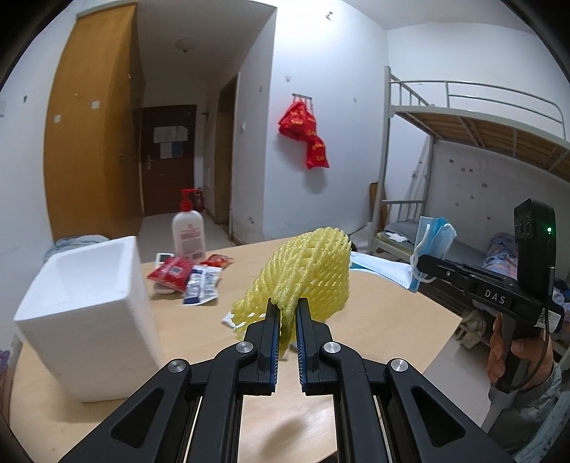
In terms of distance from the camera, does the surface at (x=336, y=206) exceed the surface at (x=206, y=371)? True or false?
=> True.
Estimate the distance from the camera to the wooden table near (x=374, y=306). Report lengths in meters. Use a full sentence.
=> The camera's distance to the wooden table near (x=374, y=306) comes out to 0.4 metres.
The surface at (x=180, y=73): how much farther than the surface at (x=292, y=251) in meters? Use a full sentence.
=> The additional distance from the camera to the surface at (x=180, y=73), beyond the surface at (x=292, y=251), is 2.4 metres.
